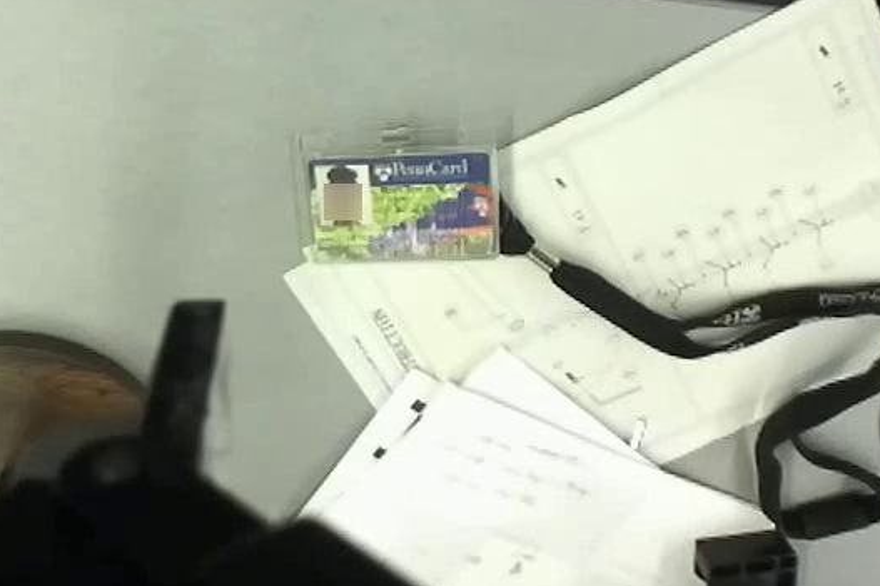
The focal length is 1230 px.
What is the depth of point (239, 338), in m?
0.619
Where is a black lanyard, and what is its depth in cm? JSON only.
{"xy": [827, 306], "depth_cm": 60.2}
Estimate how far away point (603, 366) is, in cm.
62.9
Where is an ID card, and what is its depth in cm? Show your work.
Pixel: (411, 207)
Endpoints: (313, 210), (496, 204)
Span in the image = sqrt((496 - 313)**2 + (210 - 204)**2) = 183 px
Real span ~ 8.6 cm
Depth = focal length * real span / span in the image = 1230 * 8.6 / 183 = 57.8 cm
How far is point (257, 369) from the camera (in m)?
0.628
